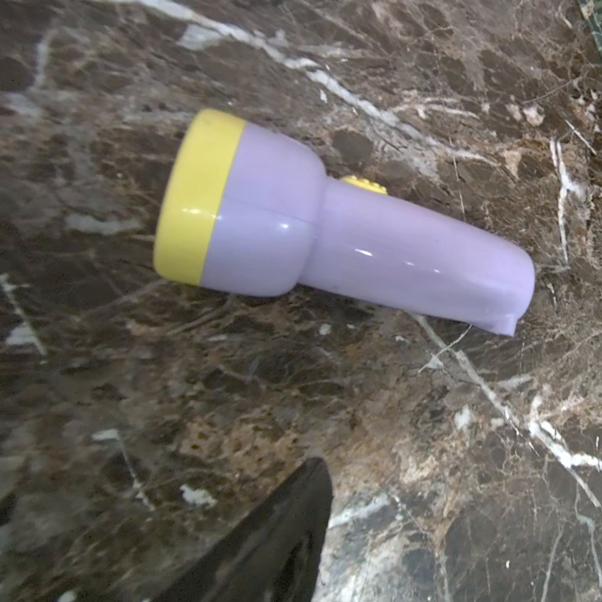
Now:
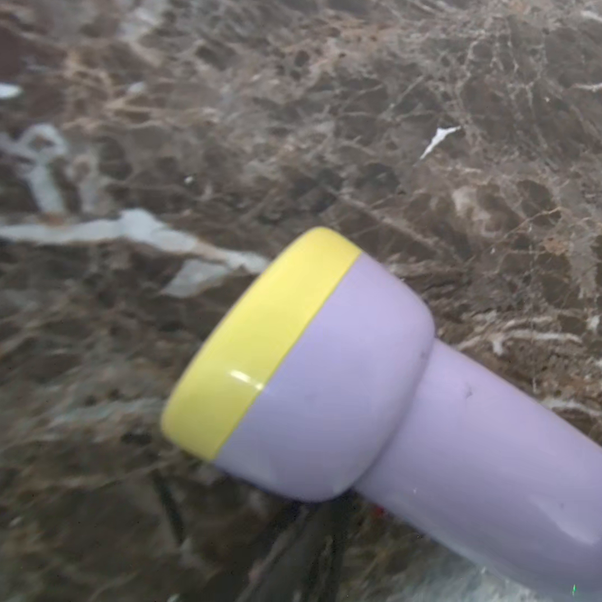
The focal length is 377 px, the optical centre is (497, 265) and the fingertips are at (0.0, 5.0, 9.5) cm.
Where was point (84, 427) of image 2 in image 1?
[148, 124]
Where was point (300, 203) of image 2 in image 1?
out of view
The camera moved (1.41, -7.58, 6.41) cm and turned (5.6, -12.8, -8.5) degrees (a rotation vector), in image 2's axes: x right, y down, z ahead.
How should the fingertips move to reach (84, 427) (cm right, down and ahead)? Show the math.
Match in image 1: (148, 124)
Lens distortion: small
With the camera's turn undone = (148, 124) rotated by (-5.6, 12.8, 8.5) degrees = (304, 146)
Parallax in y = 146 - 427 = -281 px
Pixels from centre = 146 - 265 = -119 px
Depth = (focal length * move down - pixels from centre * move ahead) / parallax = (377 * (-7.58) - (-119) * 6.41) / (-281) = (-2857.66 - (-762.79)) / (-281) = -2094.87 / (-281) = 7.5 cm
Right of the camera: about -8.2 cm
Down from the camera: about 3.0 cm
From the fingertips = (right, down, depth) - fingertips = (-8.2, 3.0, 7.5) - (0.0, 5.0, 9.5) = (-8.2, -2.0, -2.0) cm
Between the fingers? no
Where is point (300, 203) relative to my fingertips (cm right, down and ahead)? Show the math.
Match in image 1: out of view, so can't triangulate
Depth: about 10.6 cm
Right of the camera = (x - centre x) * depth / focal length = (300 - 497) * 10.6 / 377 = -5.5 cm
Down from the camera = (y - centre y) * depth / focal length = (203 - 265) * 10.6 / 377 = -1.7 cm
From the fingertips = (right, down, depth) - fingertips = (-5.5, -1.7, 10.6) - (0.0, 5.0, 9.5) = (-5.5, -6.7, 1.1) cm
Between the fingers? no
